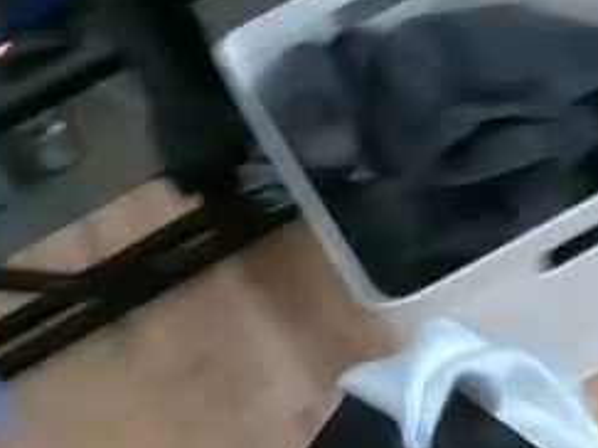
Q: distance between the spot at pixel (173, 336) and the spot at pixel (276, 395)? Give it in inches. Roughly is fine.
6

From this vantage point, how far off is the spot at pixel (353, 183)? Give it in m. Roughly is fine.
0.65

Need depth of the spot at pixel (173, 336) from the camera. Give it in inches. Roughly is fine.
33

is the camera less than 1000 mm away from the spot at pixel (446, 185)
Yep

